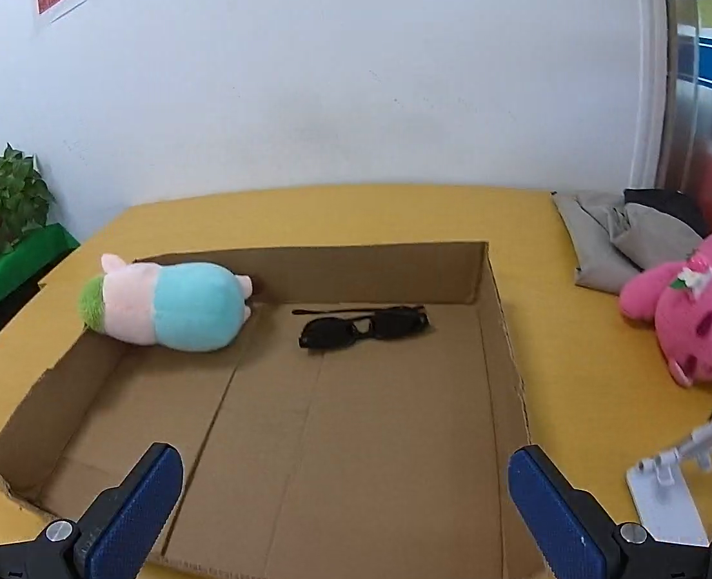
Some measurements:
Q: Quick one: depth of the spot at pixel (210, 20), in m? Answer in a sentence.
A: Along the camera's viewing axis, the spot at pixel (210, 20) is 0.655 m out.
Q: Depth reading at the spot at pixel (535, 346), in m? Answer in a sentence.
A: The spot at pixel (535, 346) appears at a camera distance of 0.393 m.
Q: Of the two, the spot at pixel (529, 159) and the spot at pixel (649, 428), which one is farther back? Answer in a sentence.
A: Of the spot at pixel (529, 159) and the spot at pixel (649, 428), the camera is farther from the spot at pixel (529, 159).
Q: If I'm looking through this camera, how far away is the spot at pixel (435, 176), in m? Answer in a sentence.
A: Measured from the camera, the spot at pixel (435, 176) is 0.806 m away.
